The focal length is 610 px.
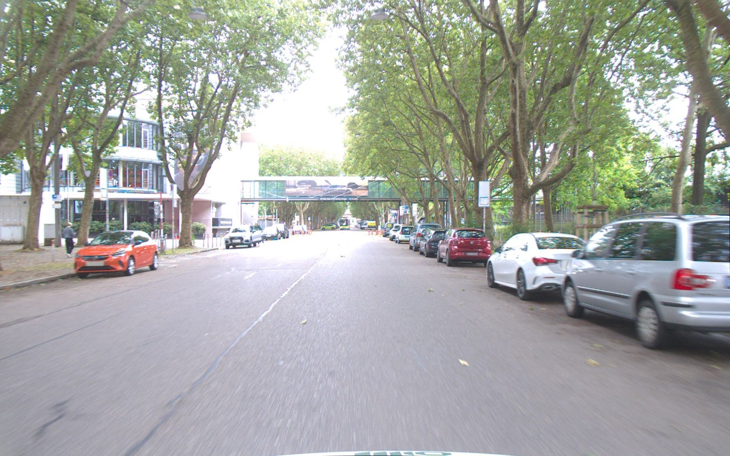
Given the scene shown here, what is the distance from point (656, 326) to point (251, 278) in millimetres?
12508

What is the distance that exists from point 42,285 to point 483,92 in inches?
991

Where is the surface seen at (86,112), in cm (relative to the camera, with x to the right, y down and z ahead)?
(-2074, -776, 4473)

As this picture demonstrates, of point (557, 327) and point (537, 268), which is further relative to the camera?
point (537, 268)

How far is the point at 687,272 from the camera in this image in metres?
7.54

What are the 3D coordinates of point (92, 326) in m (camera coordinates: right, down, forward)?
(-4.32, 1.51, 9.52)

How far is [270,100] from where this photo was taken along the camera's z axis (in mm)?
46575

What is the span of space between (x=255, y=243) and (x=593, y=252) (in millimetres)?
36664

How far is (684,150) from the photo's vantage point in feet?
91.0

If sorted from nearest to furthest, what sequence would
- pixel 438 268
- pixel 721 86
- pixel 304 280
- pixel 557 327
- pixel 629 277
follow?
pixel 629 277, pixel 557 327, pixel 721 86, pixel 304 280, pixel 438 268

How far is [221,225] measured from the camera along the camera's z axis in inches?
2972

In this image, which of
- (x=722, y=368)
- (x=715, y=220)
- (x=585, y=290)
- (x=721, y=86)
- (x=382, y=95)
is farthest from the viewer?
(x=382, y=95)

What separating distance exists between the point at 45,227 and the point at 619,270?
140ft

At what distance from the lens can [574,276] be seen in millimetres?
10743

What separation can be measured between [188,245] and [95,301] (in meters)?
28.7

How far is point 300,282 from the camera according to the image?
16.6 metres

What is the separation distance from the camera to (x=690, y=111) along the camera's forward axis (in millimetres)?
27754

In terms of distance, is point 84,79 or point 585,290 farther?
point 84,79

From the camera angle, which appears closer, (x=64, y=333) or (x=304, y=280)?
(x=64, y=333)

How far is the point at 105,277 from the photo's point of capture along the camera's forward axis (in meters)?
19.9

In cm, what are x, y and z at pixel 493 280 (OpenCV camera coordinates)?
(324, 142, 1623)

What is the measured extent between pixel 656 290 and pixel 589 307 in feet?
8.23

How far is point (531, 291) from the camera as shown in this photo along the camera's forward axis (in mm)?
13232
